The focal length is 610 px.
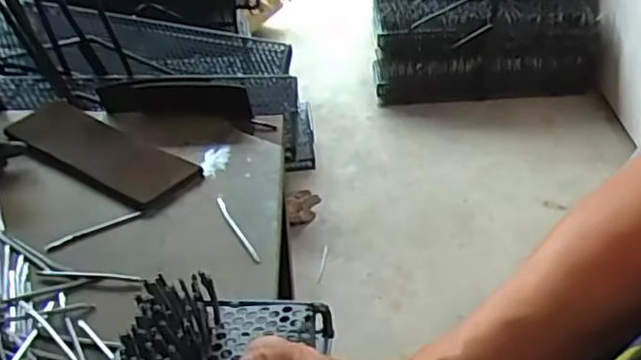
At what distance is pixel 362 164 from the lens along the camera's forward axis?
151.0 cm

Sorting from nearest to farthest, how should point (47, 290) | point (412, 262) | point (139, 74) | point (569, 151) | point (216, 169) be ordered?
point (47, 290), point (216, 169), point (139, 74), point (412, 262), point (569, 151)

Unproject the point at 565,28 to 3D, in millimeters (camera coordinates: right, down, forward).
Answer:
(651, -401, 1600)

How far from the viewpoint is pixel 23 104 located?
1.048 m

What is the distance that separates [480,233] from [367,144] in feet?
1.340

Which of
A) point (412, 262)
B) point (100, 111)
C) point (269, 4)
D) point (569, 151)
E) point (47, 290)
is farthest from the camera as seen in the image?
point (269, 4)

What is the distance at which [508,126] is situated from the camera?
5.207ft

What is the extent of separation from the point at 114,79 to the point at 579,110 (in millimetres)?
1201

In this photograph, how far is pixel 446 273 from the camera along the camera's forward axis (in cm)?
123.4

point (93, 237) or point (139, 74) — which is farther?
point (139, 74)

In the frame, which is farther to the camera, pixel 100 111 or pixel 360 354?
pixel 360 354

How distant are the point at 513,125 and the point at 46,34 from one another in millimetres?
1127

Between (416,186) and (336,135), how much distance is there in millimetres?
290

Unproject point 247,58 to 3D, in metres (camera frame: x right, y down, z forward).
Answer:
(-0.145, -0.241, 1.214)

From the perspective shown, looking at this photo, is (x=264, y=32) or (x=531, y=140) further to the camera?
(x=264, y=32)

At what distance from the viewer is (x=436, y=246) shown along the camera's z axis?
129.4cm

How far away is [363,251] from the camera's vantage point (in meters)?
1.289

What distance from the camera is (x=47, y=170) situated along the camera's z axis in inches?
28.43

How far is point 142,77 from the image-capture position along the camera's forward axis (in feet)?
3.394

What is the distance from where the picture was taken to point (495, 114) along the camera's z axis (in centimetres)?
163.8

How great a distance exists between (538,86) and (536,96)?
0.030m

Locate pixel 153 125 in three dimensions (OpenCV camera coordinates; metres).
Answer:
(-0.211, -0.070, 0.783)

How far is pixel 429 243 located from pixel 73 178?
79.7cm
